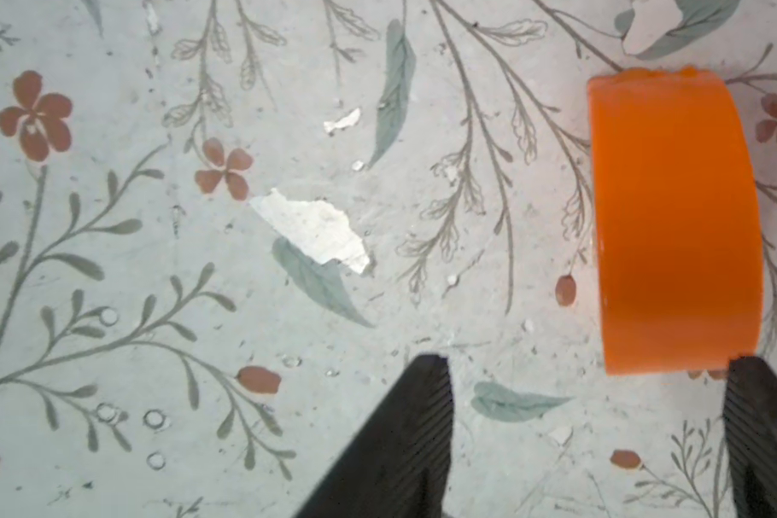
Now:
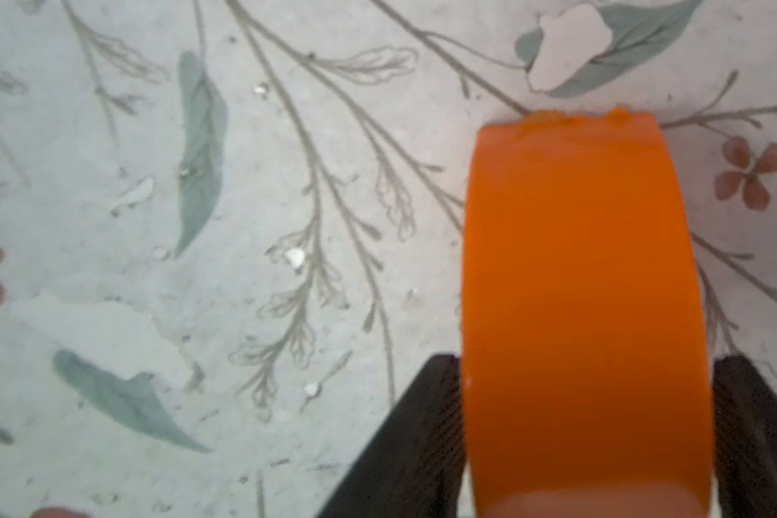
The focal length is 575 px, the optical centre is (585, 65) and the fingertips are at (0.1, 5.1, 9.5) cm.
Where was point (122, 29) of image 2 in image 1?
[354, 2]
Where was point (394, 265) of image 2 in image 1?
[520, 182]
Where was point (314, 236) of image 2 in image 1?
[465, 157]
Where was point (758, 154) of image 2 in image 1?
out of view
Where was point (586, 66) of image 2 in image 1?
[663, 37]
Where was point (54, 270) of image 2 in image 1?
[284, 175]
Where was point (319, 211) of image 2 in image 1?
[471, 138]
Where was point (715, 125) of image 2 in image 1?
[755, 83]
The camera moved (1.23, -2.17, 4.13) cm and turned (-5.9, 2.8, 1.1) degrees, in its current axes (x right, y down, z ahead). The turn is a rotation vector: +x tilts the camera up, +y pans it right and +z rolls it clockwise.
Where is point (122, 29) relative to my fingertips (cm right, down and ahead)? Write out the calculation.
In image 1: (354, 2)
Lens distortion: small
Corrected for the turn = (354, 2) rotated by (5.9, -2.8, -1.1) degrees = (315, -56)
Parallax in x = 315 − 122 = 193 px
Pixels from centre = 315 − 585 = -270 px
Depth = (focal length × move right − pixels from centre × move ahead) ÷ parallax = (575 × 1.23 − (-270) × 4.13) ÷ 193 = (707.25 − (-1115.1)) ÷ 193 = 1822.35 ÷ 193 = 9.4 cm
Right of the camera = (x − centre x) × depth ÷ focal length = (122 − 585) × 9.4 ÷ 575 = -7.6 cm
Down from the camera = (y − centre y) × depth ÷ focal length = (29 − 65) × 9.4 ÷ 575 = -0.6 cm
From the fingertips = (right, down, depth) − fingertips = (-7.6, -0.6, 9.4) − (0.1, 5.1, 9.5) = (-7.7, -5.7, -0.1) cm
Is that point where the fingertips would close? no
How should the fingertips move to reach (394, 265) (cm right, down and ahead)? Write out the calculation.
In image 1: (520, 182)
Lens distortion: small
Corrected for the turn = (520, 182) rotated by (5.9, -2.8, -1.1) degrees = (494, 123)
Parallax in y = 123 − 265 = -142 px
Pixels from centre = 123 − 65 = 58 px
Depth = (focal length × move down − pixels from centre × move ahead) ÷ parallax = (575 × (-2.17) − 58 × 4.13) ÷ (-142) = (-1247.75 − 239.54) ÷ (-142) = -1487.29 ÷ (-142) = 10.5 cm
Right of the camera ≈ -3.5 cm
Down from the camera ≈ 3.4 cm
From the fingertips = (right, down, depth) − fingertips = (-3.5, 3.4, 10.5) − (0.1, 5.1, 9.5) = (-3.6, -1.7, 1.0) cm
Is that point where the fingertips would close? no
